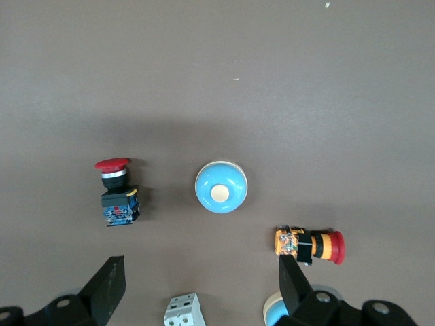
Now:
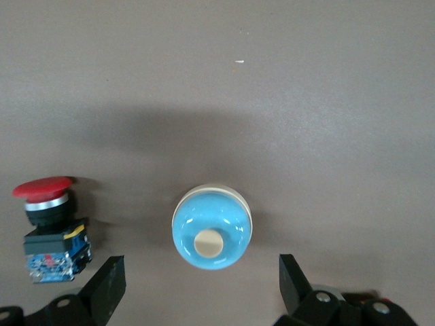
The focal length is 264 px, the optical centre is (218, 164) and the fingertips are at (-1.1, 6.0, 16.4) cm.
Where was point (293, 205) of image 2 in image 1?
[274, 172]
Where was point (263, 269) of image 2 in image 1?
[256, 216]
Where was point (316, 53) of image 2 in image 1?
[284, 72]
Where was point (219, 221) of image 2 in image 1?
[225, 180]
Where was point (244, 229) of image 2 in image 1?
[242, 185]
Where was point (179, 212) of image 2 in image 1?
[200, 176]
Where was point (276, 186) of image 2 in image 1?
[263, 159]
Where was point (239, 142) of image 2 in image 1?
[237, 132]
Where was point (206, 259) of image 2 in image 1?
[219, 203]
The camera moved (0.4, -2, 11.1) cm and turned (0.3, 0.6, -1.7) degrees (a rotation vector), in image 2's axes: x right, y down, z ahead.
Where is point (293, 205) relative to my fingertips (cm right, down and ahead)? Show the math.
In image 1: (274, 172)
Lens distortion: small
Without the rotation = (274, 172) rotated by (-0.3, -0.6, 1.7) degrees = (271, 175)
Parallax in y = 175 - 205 = -30 px
Pixels from centre = 175 - 164 = 11 px
Depth = (focal length * move down - pixels from centre * move ahead) / parallax = (264 * (-2) - 11 * 11.1) / (-30) = (-528 - 122.1) / (-30) = -650.1 / (-30) = 21.7 cm
Right of the camera = (x - centre x) * depth / focal length = (293 - 218) * 21.7 / 264 = 6.2 cm
Down from the camera = (y - centre y) * depth / focal length = (205 - 164) * 21.7 / 264 = 3.4 cm
From the fingertips = (right, down, depth) - fingertips = (6.2, 3.4, 21.7) - (-1.1, 6.0, 16.4) = (7.3, -2.6, 5.3) cm
If I closed now, would that point be between the fingertips? no
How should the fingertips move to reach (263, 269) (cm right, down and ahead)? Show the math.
In image 1: (256, 216)
Lens distortion: small
Without the rotation = (256, 216) rotated by (-0.3, -0.6, 1.7) degrees = (252, 218)
Parallax in y = 218 - 269 = -51 px
Pixels from centre = 218 - 164 = 54 px
Depth = (focal length * move down - pixels from centre * move ahead) / parallax = (264 * (-2) - 54 * 11.1) / (-51) = (-528 - 599.4) / (-51) = -1127.4 / (-51) = 22.1 cm
Right of the camera: about 3.8 cm
Down from the camera: about 9.0 cm
From the fingertips = (right, down, depth) - fingertips = (3.8, 9.0, 22.1) - (-1.1, 6.0, 16.4) = (4.9, 3.0, 5.7) cm
If I closed now, would that point be between the fingertips? no
